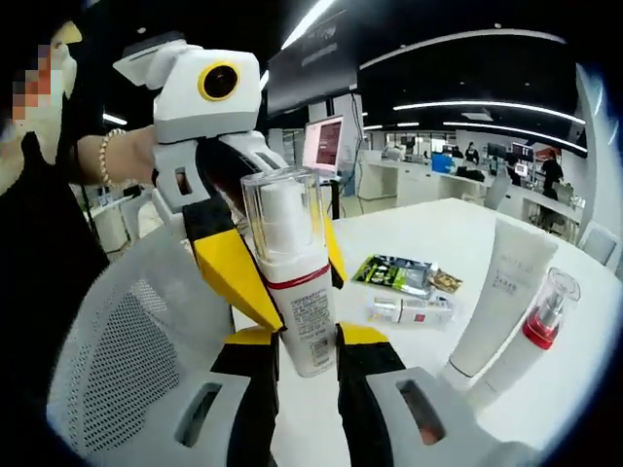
**Question:** Calculate the distance from the white counter @ (458,233) to the pump bottle @ (292,282). Reply in plain English.
**Answer:** Measured in 3D, the distance from the white counter @ (458,233) to the pump bottle @ (292,282) is 65.3 cm.

**Question:** The pump bottle @ (292,282) or the white counter @ (458,233): which one is nearer the camera? Reply in plain English.
**Answer:** Between the pump bottle @ (292,282) and the white counter @ (458,233), the lens is nearest to the pump bottle.

**Question:** Any idea how far pixel (280,203) is from the green sachet @ (394,272)? Reply in plain English.
**Answer:** The actual distance between pixel (280,203) and the green sachet @ (394,272) is close to 36.5 cm.

**Question:** Give me the range from the camera to the green sachet @ (394,272). Reply in plain English.
**Answer:** From the lens, the green sachet @ (394,272) is about 37.6 cm away.

**Question:** If I'm looking through this camera, how far away is pixel (449,90)? Reply in plain English.
**Answer:** Seen from the camera, pixel (449,90) lies at a depth of 287.2 cm.

**Question:** Depth reading at pixel (414,347)? Reply in plain English.
**Answer:** The distance between the lens and pixel (414,347) is 21.4 cm.

**Question:** What distance separates pixel (280,203) from the camera? Reply in plain English.
**Answer:** The camera sees pixel (280,203) at a depth of 7.0 cm.

